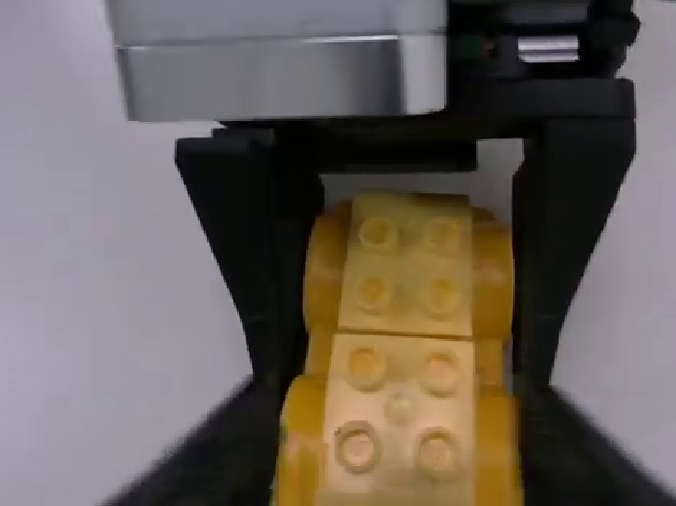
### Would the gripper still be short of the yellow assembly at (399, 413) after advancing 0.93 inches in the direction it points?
No

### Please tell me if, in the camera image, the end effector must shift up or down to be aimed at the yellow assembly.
Down

